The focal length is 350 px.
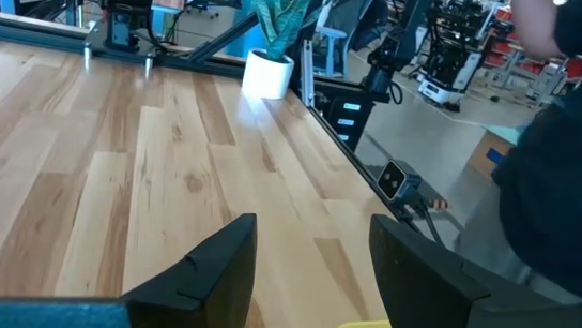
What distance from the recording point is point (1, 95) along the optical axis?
45.1 cm

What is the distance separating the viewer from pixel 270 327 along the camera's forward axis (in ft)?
0.88

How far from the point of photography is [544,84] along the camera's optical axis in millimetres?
4258

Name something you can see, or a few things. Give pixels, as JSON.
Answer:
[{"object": "person", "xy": [575, 136]}]

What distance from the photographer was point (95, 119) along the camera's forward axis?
0.46m

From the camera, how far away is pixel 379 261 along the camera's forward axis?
9.8 cm

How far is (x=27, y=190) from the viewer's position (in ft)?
1.05

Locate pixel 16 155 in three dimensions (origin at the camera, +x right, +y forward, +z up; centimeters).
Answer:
(-28.8, 35.7, 0.8)

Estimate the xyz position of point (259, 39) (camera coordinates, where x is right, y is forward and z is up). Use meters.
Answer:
(-0.070, 0.772, 0.276)

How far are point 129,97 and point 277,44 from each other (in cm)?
29.6

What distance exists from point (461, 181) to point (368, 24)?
1524 mm

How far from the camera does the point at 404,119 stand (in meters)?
3.95

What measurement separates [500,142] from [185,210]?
3.39 meters

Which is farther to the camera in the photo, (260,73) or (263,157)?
(260,73)

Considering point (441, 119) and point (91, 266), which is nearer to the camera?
point (91, 266)

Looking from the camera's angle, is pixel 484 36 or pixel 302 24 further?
pixel 484 36

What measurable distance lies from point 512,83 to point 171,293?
17.603ft

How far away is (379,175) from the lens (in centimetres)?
54.1
